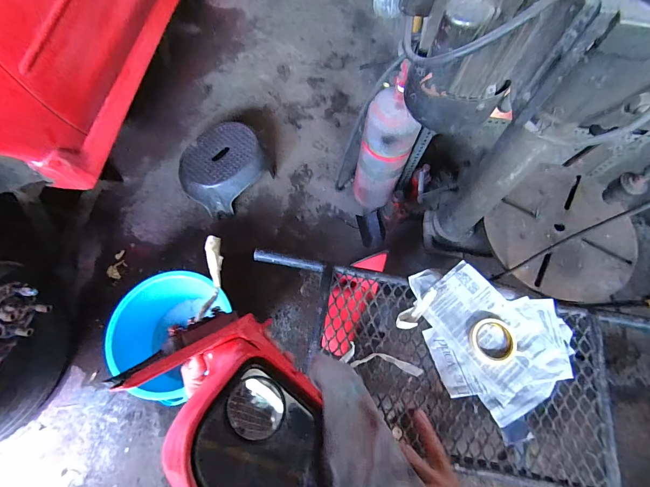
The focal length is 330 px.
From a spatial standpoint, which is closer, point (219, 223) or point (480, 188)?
point (480, 188)

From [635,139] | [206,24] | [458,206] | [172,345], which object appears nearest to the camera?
[172,345]

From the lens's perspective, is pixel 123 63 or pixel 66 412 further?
pixel 66 412

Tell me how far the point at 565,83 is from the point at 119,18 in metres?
1.196

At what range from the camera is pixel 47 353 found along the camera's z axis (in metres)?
1.147

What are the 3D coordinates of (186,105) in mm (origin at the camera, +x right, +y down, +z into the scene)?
(-747, -747, 1793)

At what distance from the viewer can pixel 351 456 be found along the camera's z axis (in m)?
0.266

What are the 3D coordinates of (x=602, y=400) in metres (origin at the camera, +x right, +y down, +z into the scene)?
(0.618, 0.350, 0.739)

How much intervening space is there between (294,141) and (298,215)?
1.431ft

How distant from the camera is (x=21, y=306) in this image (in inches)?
34.30

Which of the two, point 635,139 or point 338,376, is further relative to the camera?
point 635,139

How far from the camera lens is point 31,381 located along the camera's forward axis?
1105 mm

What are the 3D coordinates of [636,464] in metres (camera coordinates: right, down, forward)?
(1.077, 0.765, 1.147)

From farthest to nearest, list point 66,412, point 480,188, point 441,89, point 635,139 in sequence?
1. point 66,412
2. point 635,139
3. point 480,188
4. point 441,89

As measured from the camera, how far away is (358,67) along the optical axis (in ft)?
6.334

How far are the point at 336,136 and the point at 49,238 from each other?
1.320 m

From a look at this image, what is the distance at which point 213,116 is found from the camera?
1.765 meters

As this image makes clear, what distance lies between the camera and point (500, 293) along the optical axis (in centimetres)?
84.2

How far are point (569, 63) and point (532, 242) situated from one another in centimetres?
61.8

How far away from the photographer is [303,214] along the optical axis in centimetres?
148.1

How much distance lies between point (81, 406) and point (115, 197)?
0.871 meters

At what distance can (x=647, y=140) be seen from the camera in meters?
1.008

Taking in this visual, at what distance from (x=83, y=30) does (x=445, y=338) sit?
1224 millimetres
